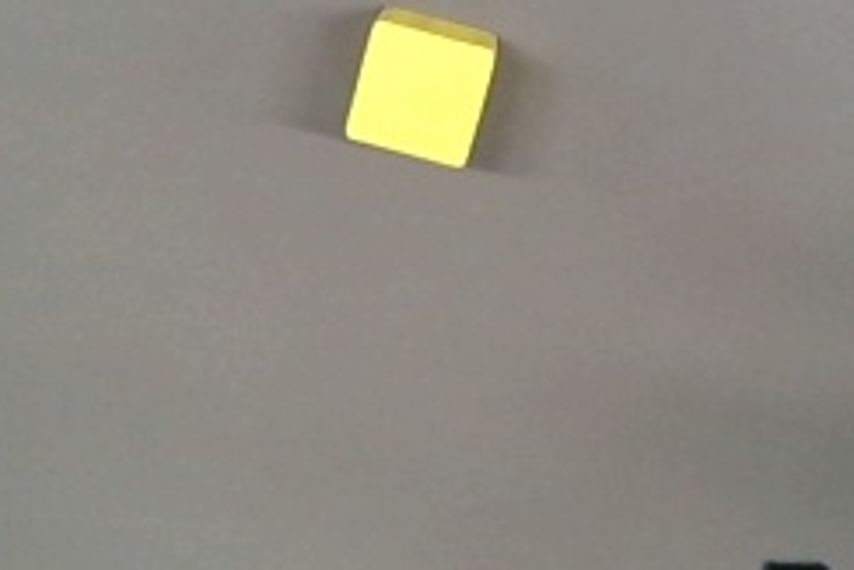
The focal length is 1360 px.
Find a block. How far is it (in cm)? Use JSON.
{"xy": [425, 89], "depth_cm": 53.3}
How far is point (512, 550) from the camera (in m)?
0.624
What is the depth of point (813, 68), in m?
0.576
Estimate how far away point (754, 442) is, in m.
0.609
